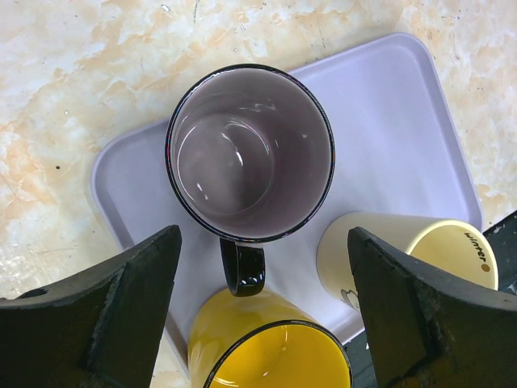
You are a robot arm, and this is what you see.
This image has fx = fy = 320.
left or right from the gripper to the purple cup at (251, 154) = left
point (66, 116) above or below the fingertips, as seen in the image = above
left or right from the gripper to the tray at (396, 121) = right
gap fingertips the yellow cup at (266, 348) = 0.133m
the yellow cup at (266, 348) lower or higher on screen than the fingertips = lower
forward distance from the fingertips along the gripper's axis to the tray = 0.157m
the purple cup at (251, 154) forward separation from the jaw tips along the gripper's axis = 0.094m
